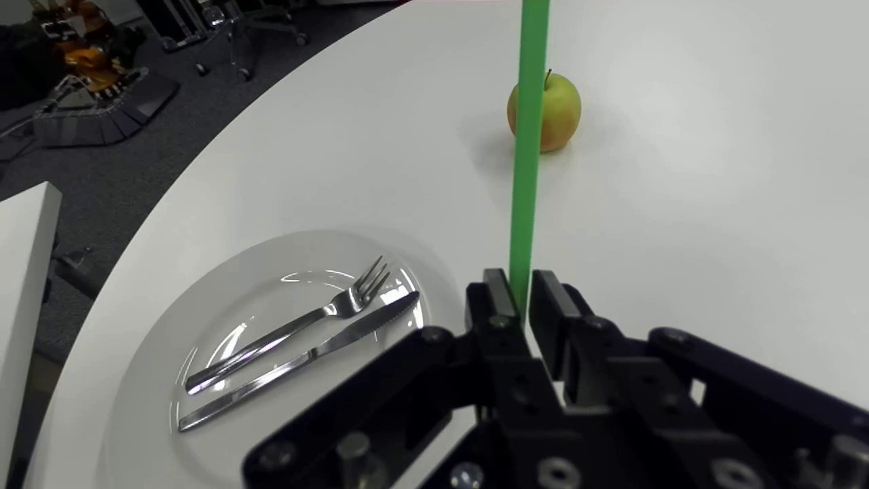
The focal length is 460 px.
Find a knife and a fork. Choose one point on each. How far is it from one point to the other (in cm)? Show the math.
Knife: pixel (363, 327), depth ≈ 34.4 cm
Fork: pixel (351, 301), depth ≈ 37.4 cm
Gap in the image plane ≈ 2.1 cm
Depth gap = 37.4 - 34.4 = 3.0 cm
Distance = √(gap in the image plane² + depth gap²) = √(2.1² + 3.0²) = 3.7 cm
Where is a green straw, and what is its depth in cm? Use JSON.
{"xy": [535, 73], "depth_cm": 14.0}
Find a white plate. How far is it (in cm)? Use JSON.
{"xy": [282, 277], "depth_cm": 41.4}
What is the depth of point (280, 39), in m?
2.60
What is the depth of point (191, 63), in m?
2.69
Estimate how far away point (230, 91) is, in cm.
233.7
